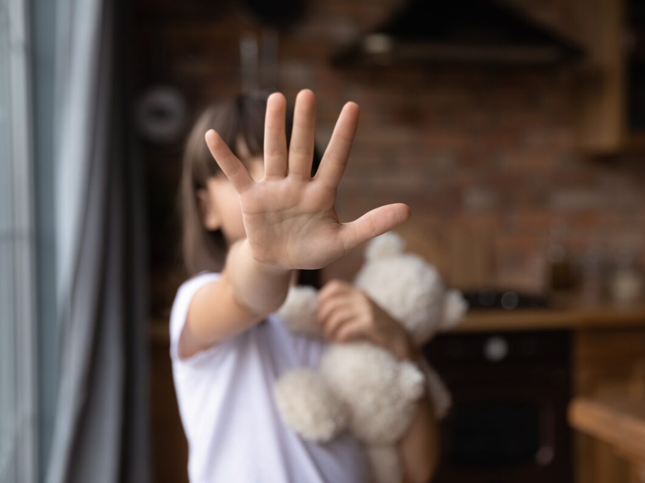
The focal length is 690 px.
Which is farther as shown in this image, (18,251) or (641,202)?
(641,202)

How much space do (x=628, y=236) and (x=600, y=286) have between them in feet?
1.03

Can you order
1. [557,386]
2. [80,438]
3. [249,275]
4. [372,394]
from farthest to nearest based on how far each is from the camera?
[557,386], [80,438], [372,394], [249,275]

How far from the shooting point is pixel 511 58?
94.5 inches

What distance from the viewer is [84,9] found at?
1535 mm

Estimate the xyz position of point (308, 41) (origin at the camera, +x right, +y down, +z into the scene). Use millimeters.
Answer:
(-54, -781, 2714)

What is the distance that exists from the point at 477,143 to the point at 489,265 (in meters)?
0.51

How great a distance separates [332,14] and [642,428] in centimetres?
202

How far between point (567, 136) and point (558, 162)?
0.38ft

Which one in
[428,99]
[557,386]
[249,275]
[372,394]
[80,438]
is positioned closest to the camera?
[249,275]

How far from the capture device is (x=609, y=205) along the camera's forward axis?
3.01 m

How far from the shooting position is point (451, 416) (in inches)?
91.7

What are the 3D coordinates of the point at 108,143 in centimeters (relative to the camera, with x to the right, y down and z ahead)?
(-50, -23, 163)

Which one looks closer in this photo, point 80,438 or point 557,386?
point 80,438

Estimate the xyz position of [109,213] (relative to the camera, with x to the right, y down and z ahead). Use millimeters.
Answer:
(-508, -67, 1667)

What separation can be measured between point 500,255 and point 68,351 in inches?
74.5

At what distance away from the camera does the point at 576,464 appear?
7.70 feet

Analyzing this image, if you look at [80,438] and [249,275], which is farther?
[80,438]

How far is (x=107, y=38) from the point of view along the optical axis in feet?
5.35

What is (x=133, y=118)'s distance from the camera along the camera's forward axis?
79.4 inches

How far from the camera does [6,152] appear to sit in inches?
63.0

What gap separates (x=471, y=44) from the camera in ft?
7.78

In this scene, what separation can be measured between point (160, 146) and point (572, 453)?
1.82 m
